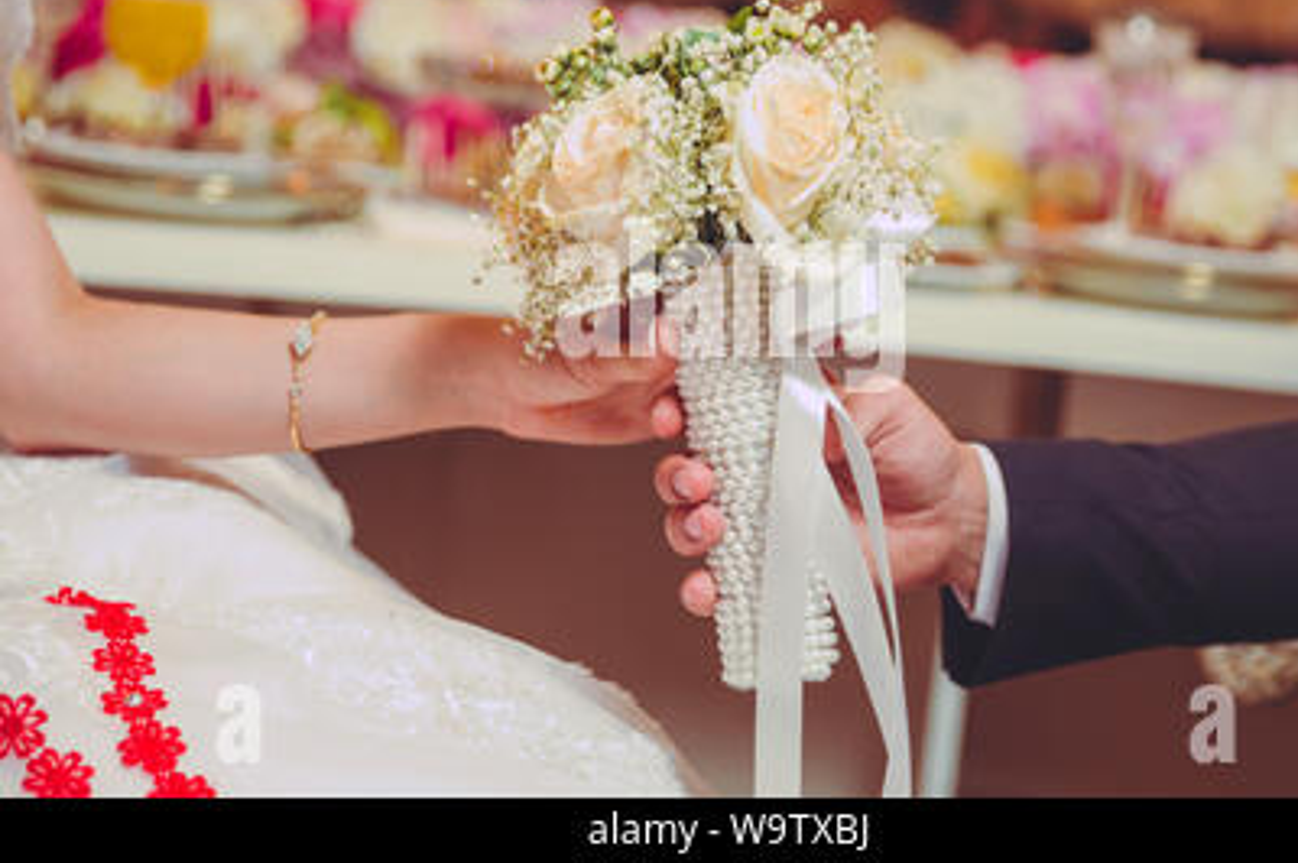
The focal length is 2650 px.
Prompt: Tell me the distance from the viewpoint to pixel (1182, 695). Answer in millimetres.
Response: 1824

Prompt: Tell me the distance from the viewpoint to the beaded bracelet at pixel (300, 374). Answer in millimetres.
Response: 1209

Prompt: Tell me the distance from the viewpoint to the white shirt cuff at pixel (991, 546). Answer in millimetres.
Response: 1273

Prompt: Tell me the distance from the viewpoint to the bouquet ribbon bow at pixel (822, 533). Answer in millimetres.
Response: 1088

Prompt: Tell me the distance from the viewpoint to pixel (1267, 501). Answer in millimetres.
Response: 1295

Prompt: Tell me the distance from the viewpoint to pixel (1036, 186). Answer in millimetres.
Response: 1891

